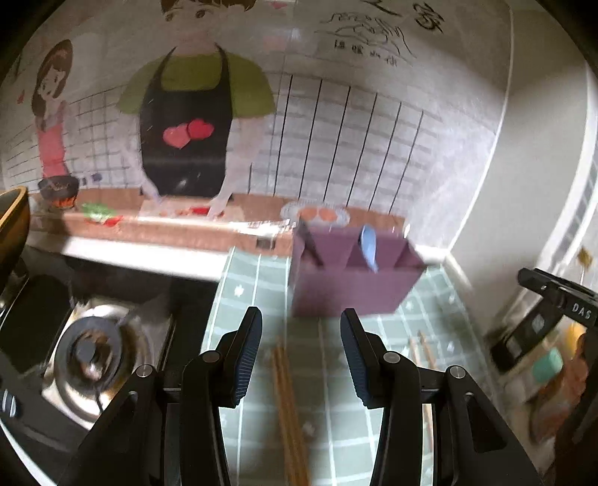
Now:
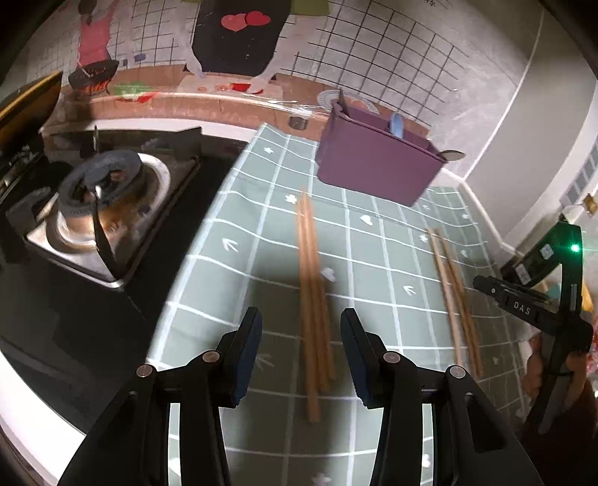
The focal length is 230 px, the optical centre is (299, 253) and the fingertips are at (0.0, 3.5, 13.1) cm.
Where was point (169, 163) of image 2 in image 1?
[148, 326]
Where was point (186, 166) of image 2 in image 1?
[163, 329]
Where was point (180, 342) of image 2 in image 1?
out of view
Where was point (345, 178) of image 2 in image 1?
[319, 311]
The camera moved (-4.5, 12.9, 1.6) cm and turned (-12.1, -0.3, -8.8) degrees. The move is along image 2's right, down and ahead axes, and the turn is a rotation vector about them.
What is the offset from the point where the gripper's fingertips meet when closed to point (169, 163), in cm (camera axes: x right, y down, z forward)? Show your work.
Match in image 1: (148, 326)
Lens distortion: too large to triangulate
Estimated depth ≈ 24.8 cm
Right of the camera ≈ -17.0 cm
Down from the camera ≈ -11.7 cm
From the fingertips = (right, down, depth) - fingertips = (-17.0, -11.7, 24.8) - (0.0, 3.5, 13.1) = (-17.0, -15.2, 11.7) cm
Between the fingers? no
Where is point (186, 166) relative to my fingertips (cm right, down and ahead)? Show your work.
Match in image 1: (163, 329)
Lens distortion: too large to triangulate
Estimated depth ≈ 24.8 cm
Right of the camera ≈ -14.2 cm
Down from the camera ≈ -10.8 cm
From the fingertips = (right, down, depth) - fingertips = (-14.2, -10.8, 24.8) - (0.0, 3.5, 13.1) = (-14.2, -14.3, 11.7) cm
Between the fingers? no
